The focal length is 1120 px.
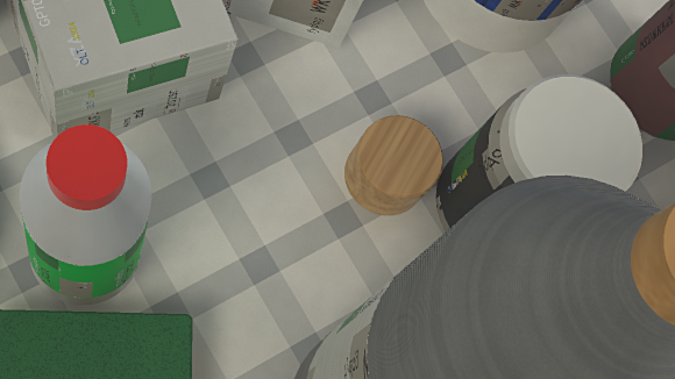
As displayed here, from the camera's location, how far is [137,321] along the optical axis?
504 millimetres

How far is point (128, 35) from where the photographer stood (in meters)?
0.495

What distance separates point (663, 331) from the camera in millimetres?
269

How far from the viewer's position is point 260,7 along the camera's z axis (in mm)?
576

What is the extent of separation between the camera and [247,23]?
23.30 inches

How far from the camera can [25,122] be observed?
0.549 m

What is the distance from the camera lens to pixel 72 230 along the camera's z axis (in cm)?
43.2

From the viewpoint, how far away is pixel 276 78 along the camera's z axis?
0.586m
